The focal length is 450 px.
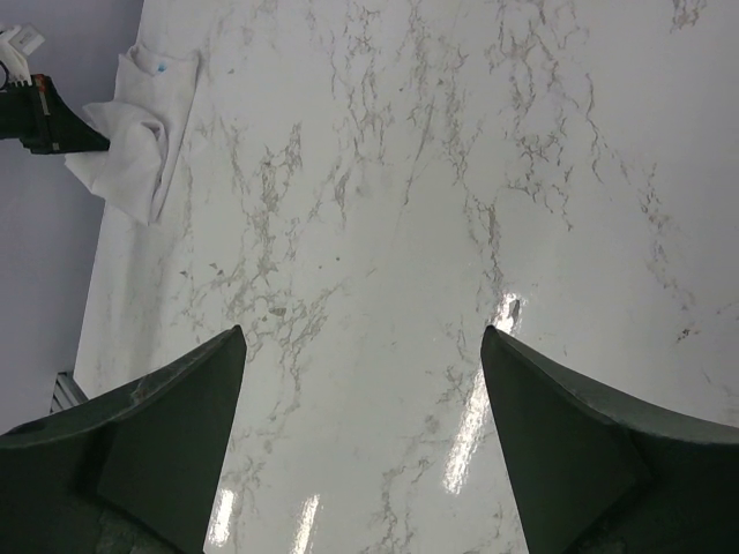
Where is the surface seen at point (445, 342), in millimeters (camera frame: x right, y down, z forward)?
(57, 47, 331)

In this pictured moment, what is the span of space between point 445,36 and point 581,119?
0.433 ft

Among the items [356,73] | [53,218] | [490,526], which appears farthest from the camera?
[53,218]

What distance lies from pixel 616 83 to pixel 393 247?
18.5 centimetres

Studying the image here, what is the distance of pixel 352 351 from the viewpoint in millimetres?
385

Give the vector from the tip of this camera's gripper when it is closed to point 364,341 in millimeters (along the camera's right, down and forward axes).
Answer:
(-1, 32, 229)

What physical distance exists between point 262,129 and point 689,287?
1.341ft

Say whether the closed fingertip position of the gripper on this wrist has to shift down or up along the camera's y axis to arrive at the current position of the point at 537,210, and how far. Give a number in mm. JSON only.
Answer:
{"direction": "up", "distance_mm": 65}

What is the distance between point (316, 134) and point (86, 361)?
0.595 metres

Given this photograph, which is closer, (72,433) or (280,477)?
(72,433)

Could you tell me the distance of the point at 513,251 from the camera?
0.303m

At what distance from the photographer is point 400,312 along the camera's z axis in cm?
35.7

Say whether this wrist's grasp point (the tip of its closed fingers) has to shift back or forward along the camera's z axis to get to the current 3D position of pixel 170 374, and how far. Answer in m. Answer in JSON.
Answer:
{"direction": "back", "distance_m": 0.045}

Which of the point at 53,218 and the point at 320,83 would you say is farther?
the point at 53,218

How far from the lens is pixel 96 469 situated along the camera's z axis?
69mm

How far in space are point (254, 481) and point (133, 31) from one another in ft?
2.393

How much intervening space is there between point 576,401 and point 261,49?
515mm

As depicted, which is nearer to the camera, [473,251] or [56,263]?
[473,251]

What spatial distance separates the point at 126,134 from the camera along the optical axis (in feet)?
2.195

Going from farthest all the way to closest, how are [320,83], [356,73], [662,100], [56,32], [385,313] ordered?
[56,32] → [320,83] → [356,73] → [385,313] → [662,100]

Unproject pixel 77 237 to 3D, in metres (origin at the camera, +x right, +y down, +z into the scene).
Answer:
(-0.504, -0.071, 0.779)

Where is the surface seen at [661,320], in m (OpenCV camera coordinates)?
(0.163, 0.023, 0.248)

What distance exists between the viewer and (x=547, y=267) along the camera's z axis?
0.944 ft

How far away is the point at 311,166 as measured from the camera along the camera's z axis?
43.1 cm

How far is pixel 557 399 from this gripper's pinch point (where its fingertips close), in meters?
0.070

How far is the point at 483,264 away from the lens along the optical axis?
0.316 metres

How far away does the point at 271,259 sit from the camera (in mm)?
460
